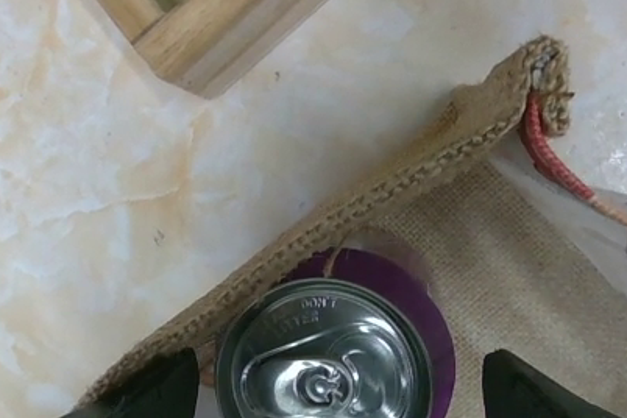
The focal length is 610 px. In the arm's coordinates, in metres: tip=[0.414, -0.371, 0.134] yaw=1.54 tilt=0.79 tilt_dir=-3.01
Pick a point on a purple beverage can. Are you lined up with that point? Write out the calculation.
Purple beverage can: at (334, 368)
Going straight down, the gripper lands at: (340, 366)
Offset right in the picture ≈ -0.001 m
Offset up in the picture ≈ 0.000 m
Picture right, in the arm's axes = (cos(yaw), sin(yaw)) = (cos(1.54), sin(1.54)) = (0.031, 1.000)
Picture up, in the arm's axes = (-sin(yaw), cos(yaw)) = (-1.000, 0.031)
Move = offset right · picture right + offset up · picture up = -0.001 · (0.031, 1.000) + 0.000 · (-1.000, 0.031) = (0.000, -0.001) m
Goal = tip + move = (0.414, -0.371) + (0.000, -0.001) = (0.414, -0.372) m
Length of the move = √(0.000² + (-0.001)²) = 0.001 m
Lined up (within 0.02 m)? 0.001 < 0.02, so yes
